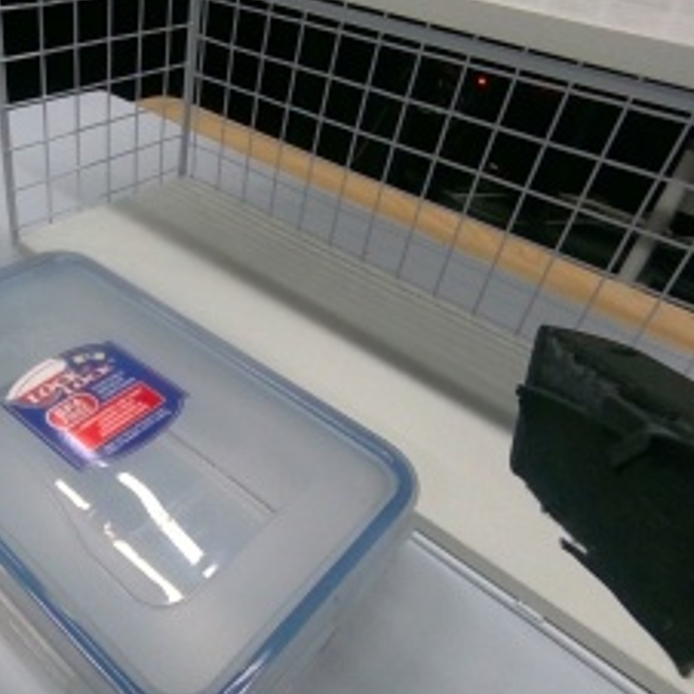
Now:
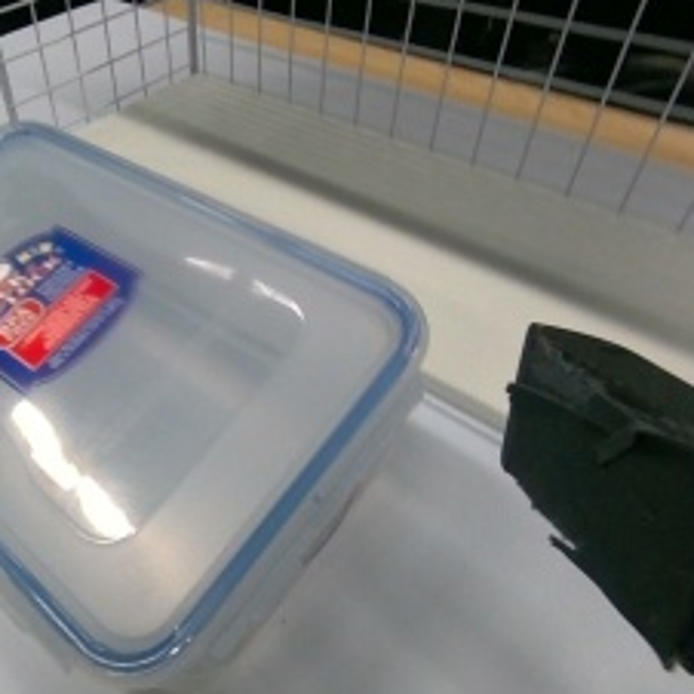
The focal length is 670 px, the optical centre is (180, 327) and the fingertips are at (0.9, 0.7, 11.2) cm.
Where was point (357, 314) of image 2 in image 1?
[362, 465]
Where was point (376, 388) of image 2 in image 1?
[380, 521]
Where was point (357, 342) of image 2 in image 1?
[363, 485]
